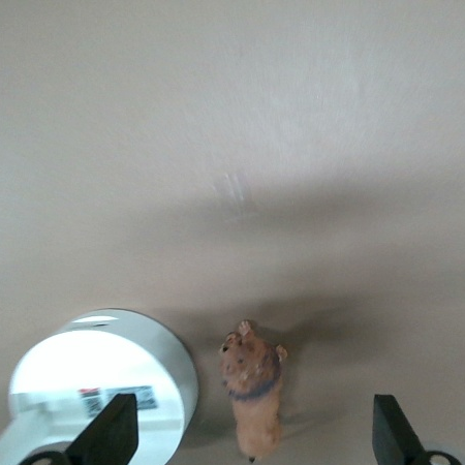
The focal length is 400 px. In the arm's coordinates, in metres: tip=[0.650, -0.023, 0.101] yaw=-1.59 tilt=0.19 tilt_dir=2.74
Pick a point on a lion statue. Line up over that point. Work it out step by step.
Lion statue: pixel (252, 390)
Going straight down, the gripper lands at: (278, 302)
Gap right in the image: about -0.009 m
Gap up in the image: about -0.022 m
Image right, in the arm's axes = (cos(yaw), sin(yaw)) = (cos(-1.59), sin(-1.59)) = (-0.019, -1.000)
Image up, in the arm's axes = (-sin(yaw), cos(yaw)) = (1.000, -0.019)
Move = gap right * image right + gap up * image up = -0.009 * (-0.019, -1.000) + (-0.022) * (1.000, -0.019) = (-0.022, 0.009) m
Target = tip + move = (0.650, -0.023) + (-0.022, 0.009) = (0.628, -0.014) m
Distance to move = sqrt((-0.022)^2 + 0.009^2) = 0.024 m
Lined up to begin with (within 0.02 m)? 0.024 >= 0.02, so no
